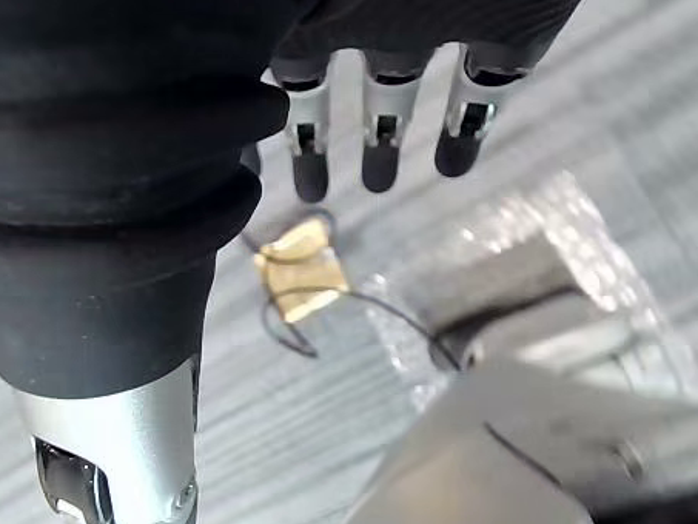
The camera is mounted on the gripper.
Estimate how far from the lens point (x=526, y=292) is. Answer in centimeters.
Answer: roughly 63.5 cm
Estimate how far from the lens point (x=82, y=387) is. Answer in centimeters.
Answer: roughly 7.2 cm
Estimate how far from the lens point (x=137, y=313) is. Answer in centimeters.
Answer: roughly 6.7 cm
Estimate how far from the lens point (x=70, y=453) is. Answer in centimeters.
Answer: roughly 8.4 cm
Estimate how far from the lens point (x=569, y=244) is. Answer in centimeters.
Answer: roughly 61.7 cm
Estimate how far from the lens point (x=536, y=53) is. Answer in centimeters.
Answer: roughly 10.5 cm
